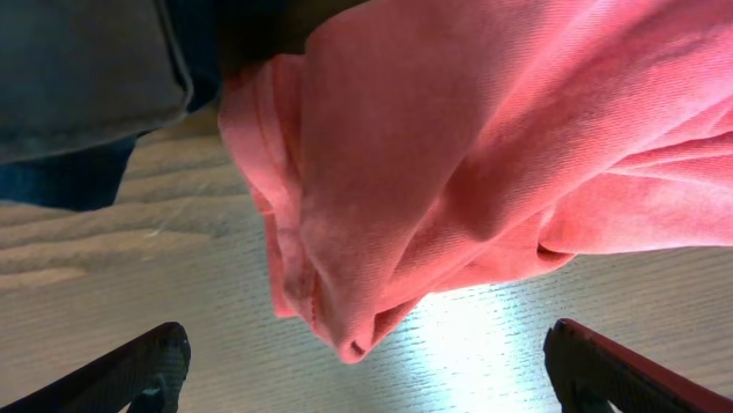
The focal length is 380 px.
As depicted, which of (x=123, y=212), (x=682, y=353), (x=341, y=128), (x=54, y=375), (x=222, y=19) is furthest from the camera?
(x=682, y=353)

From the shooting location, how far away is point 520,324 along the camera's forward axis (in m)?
0.199

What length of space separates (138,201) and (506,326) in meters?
0.189

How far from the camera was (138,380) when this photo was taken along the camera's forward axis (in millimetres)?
76

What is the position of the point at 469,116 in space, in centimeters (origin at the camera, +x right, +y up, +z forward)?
(3.2, 2.8, 11.6)

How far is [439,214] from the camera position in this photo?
0.130 meters

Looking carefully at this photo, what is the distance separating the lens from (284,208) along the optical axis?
0.133 metres

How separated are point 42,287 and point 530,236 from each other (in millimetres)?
220

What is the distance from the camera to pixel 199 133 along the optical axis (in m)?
0.154

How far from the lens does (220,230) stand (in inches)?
6.64

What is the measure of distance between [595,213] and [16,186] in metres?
0.205

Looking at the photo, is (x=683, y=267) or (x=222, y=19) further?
(x=683, y=267)

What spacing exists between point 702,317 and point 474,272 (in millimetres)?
149

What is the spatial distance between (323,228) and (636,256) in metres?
0.167

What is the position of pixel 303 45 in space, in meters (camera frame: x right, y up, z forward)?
(-0.024, 0.062, 0.144)

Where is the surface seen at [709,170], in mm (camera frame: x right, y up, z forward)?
(143, 15, 154)

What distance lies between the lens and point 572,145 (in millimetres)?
120

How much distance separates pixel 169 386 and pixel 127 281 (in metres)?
0.107

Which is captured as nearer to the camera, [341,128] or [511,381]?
[341,128]

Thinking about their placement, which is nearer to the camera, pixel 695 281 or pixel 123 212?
pixel 123 212

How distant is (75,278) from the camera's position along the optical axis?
172 millimetres

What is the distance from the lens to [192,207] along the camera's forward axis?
0.164 m

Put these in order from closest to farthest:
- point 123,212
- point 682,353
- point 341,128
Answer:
point 341,128 → point 123,212 → point 682,353
